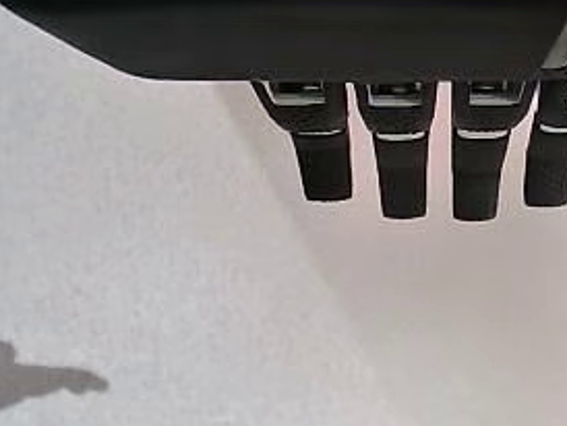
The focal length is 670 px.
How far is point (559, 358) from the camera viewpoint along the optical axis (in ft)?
3.602

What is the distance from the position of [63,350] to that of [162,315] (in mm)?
105

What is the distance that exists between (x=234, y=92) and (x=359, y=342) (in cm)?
37.3

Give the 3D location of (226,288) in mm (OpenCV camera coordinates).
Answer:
(-62, 89, 820)

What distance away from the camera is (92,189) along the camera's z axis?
2.557ft

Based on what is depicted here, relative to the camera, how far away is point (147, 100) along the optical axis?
2.860ft

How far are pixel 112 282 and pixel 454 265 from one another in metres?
0.540

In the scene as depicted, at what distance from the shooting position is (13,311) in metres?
0.685

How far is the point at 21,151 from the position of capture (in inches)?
29.78

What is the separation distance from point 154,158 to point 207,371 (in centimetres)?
25.4

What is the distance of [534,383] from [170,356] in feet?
2.014

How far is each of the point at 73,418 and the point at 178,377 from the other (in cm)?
10.9

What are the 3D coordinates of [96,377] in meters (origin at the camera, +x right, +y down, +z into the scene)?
(-0.172, 0.159, 0.697)

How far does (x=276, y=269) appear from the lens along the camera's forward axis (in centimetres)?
87.2

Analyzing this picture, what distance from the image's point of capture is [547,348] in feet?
3.595

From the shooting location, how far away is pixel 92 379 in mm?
693

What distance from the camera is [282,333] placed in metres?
0.835

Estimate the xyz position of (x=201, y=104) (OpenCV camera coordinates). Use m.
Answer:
(-0.096, -0.135, 0.915)
